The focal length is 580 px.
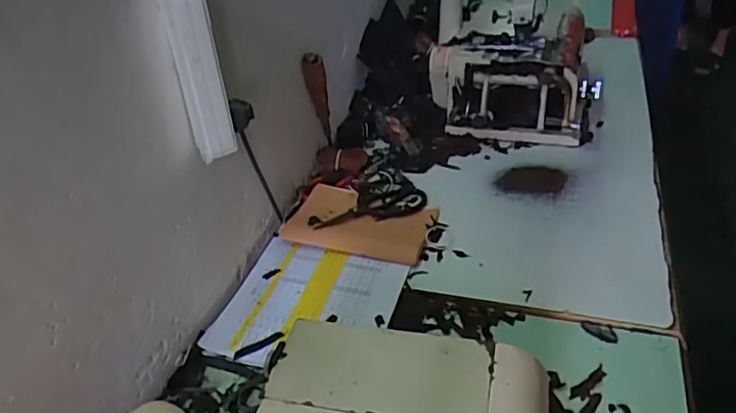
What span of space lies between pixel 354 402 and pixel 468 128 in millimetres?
685

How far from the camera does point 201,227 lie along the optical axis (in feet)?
2.310

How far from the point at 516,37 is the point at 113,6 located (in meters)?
0.680

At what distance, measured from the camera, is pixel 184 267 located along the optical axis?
2.270 feet

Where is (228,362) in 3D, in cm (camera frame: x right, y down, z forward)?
(-16.3, 18.2, 68.2)

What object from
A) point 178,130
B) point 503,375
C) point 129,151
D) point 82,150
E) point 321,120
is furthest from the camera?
point 321,120

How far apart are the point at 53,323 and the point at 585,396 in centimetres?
51.6

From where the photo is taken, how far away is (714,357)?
1.692 m

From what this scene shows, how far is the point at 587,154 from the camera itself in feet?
3.220

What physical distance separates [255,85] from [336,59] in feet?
1.240

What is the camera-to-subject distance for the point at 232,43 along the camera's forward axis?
716mm

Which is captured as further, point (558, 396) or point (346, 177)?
point (346, 177)

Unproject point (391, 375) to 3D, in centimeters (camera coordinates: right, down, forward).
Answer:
(1.9, 13.7, 47.2)

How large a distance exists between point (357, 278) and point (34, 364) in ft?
1.276

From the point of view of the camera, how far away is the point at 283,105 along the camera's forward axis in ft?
2.972

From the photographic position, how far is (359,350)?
1.626ft

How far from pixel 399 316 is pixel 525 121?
20.27 inches

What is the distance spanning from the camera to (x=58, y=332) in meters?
0.509

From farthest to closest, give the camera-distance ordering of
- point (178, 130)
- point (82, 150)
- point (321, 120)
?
point (321, 120)
point (178, 130)
point (82, 150)

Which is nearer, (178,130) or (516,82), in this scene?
(178,130)

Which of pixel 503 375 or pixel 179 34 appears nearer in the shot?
pixel 503 375

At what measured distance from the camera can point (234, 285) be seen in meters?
0.789

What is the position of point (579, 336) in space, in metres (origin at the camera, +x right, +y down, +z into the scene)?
(0.242, 0.149, 0.667)
